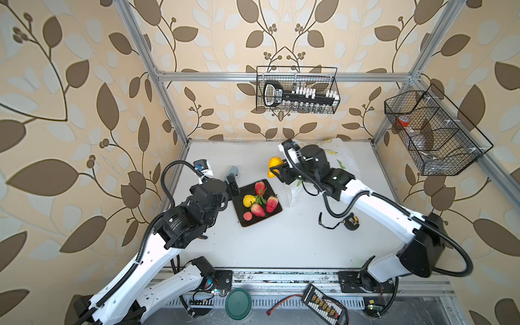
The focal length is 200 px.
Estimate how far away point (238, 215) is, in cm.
90.3
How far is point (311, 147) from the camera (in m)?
0.590
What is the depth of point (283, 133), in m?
1.223
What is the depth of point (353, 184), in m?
0.537
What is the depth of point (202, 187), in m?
0.457
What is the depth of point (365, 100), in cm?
104.1
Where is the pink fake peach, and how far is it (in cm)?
(248, 215), 88.6 cm
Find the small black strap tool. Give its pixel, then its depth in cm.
(351, 222), 86.9 cm
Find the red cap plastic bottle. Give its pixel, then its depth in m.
(416, 139), 0.716 m
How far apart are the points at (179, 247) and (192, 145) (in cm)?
87.7
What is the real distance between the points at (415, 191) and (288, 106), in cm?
72.0
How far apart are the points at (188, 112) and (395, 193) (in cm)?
119.9
